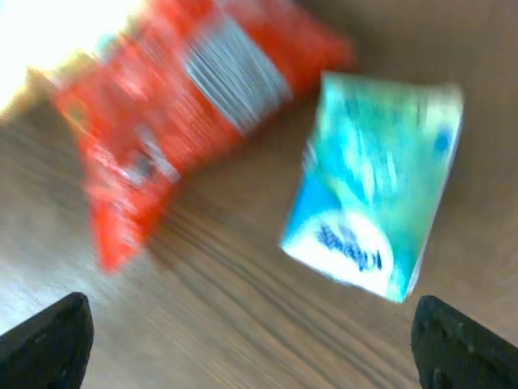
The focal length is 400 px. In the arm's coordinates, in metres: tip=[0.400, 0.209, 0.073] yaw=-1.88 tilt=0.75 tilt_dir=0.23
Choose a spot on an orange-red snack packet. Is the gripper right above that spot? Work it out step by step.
Orange-red snack packet: at (226, 52)
Where the gripper would land: (339, 285)
Offset right in the image ≈ -0.038 m
Offset up in the image ≈ 0.098 m
Image right, in the arm's axes = (cos(yaw), sin(yaw)) = (cos(-1.88), sin(-1.88)) = (-0.304, -0.953)
Image up, in the arm's axes = (-sin(yaw), cos(yaw)) = (0.953, -0.304)
Move = offset right * image right + offset up * image up = -0.038 * (-0.304, -0.953) + 0.098 * (0.953, -0.304) = (0.105, 0.006) m
Goal = tip + move = (0.400, 0.209) + (0.105, 0.006) = (0.505, 0.215) m
Length of the move = sqrt(0.105^2 + 0.006^2) = 0.105 m
Lined up (within 0.02 m)? 0.105 >= 0.02, so no
